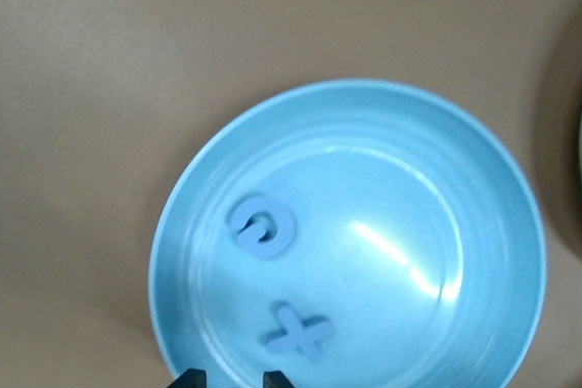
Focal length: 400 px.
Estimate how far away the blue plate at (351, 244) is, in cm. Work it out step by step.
Actual size ≈ 19.5 cm
Edges: (165, 208), (544, 291)
Apparent size = √((544 - 165)² + (291 - 208)²) = 388 px
Distance = focal length × actual size / apparent size = 400 × 19.5 / 388 = 20.1 cm
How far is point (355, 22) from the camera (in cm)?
20.1
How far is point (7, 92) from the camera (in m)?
0.201
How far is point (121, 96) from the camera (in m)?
0.203
